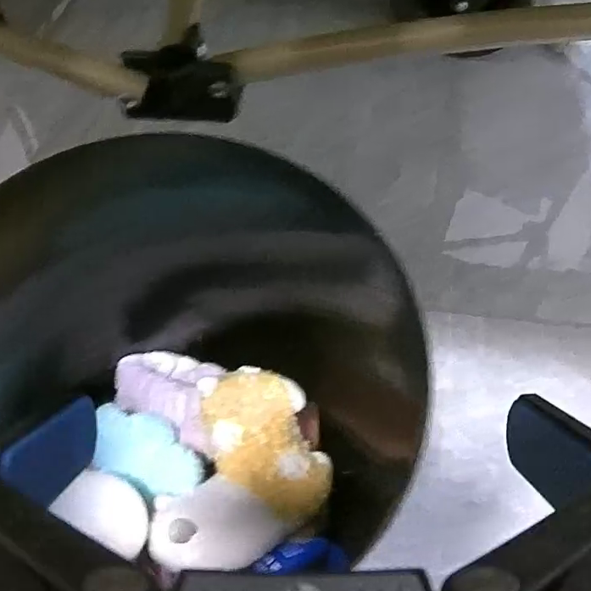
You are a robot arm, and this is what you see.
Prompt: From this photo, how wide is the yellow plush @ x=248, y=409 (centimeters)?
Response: 5.5 cm

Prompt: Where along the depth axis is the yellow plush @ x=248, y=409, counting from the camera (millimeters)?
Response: It's 359 mm away.

